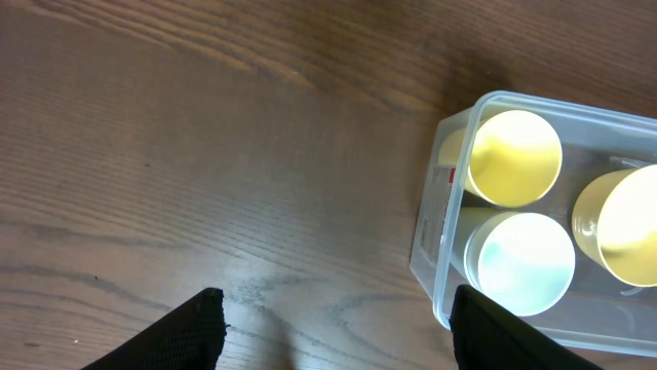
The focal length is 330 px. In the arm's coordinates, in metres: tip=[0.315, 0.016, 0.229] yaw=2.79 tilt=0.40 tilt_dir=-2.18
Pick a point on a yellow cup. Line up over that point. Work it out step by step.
Yellow cup: pixel (614, 212)
Where the gripper would land: (303, 201)
Gap right in the picture: about 0.300 m
Gap up in the picture: about -0.005 m
Picture right, in the arm's axes = (cos(yaw), sin(yaw)) = (cos(2.79), sin(2.79)) = (-0.939, 0.344)
Picture up, in the arm's axes = (-sin(yaw), cos(yaw)) = (-0.344, -0.939)
Move = gap right * picture right + gap up * picture up = 0.300 * (-0.939, 0.344) + (-0.005) * (-0.344, -0.939) = (-0.280, 0.108) m
New position = tip + move = (0.315, 0.016) + (-0.280, 0.108) = (0.035, 0.124) m
Length of the move = sqrt((-0.280)^2 + 0.108^2) = 0.300 m
Lined up already (within 0.02 m)? 0.300 >= 0.02, so no
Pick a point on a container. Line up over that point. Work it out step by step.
Container: pixel (601, 319)
Where the gripper would land: (303, 201)
Gap right in the picture: about 0.339 m
Gap up in the picture: about -0.134 m
Picture right, in the arm's axes = (cos(yaw), sin(yaw)) = (cos(2.79), sin(2.79)) = (-0.939, 0.344)
Picture up, in the arm's axes = (-sin(yaw), cos(yaw)) = (-0.344, -0.939)
Move = gap right * picture right + gap up * picture up = 0.339 * (-0.939, 0.344) + (-0.134) * (-0.344, -0.939) = (-0.272, 0.242) m
New position = tip + move = (0.315, 0.016) + (-0.272, 0.242) = (0.043, 0.258) m
Length of the move = sqrt((-0.272)^2 + 0.242^2) = 0.364 m
Lined up already (within 0.02 m)? 0.364 >= 0.02, so no
